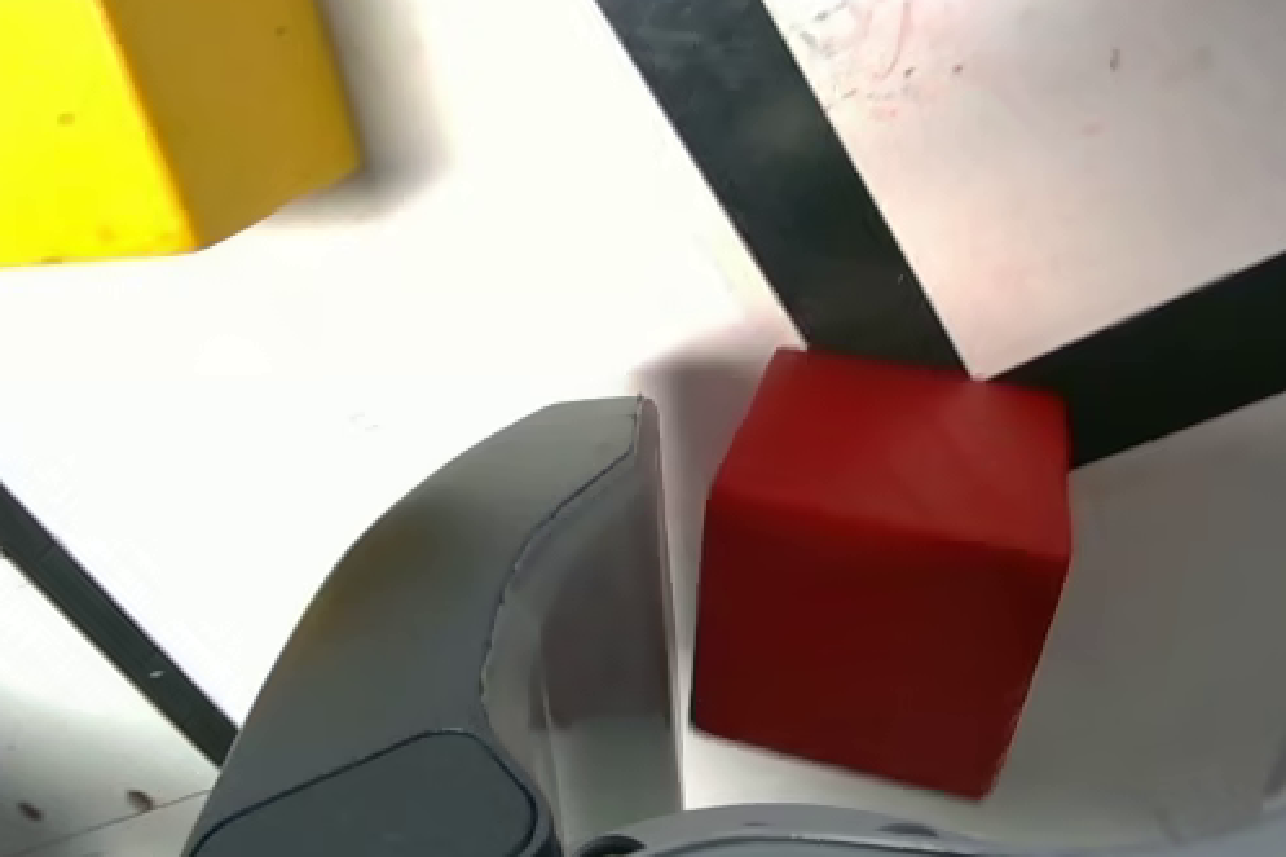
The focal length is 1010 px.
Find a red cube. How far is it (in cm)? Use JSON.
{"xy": [881, 563], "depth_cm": 10.7}
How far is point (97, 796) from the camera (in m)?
0.279
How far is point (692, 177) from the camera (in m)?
0.136
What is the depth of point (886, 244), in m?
0.133
